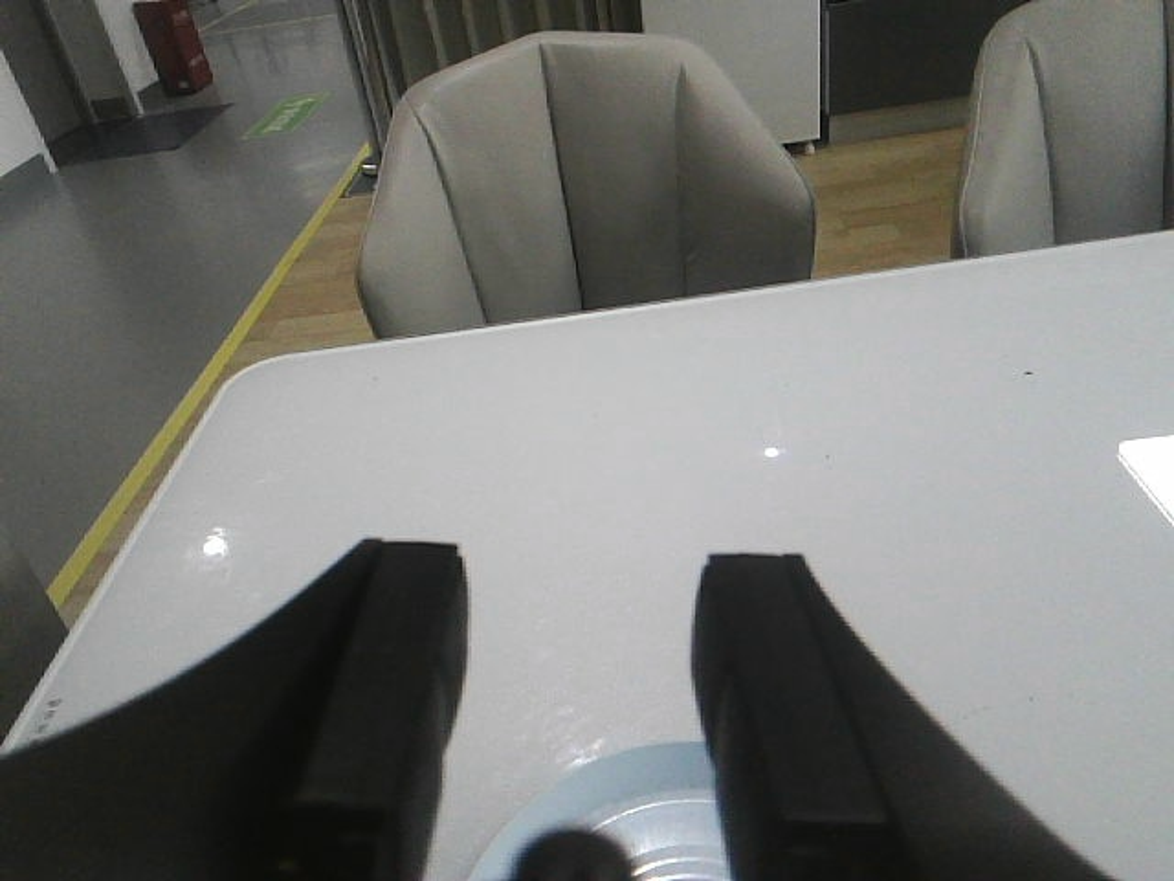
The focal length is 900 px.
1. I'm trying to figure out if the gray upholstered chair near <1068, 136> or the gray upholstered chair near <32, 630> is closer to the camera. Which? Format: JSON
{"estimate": "gray upholstered chair near <32, 630>"}
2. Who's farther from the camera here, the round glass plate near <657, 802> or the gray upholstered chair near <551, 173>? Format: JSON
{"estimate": "gray upholstered chair"}
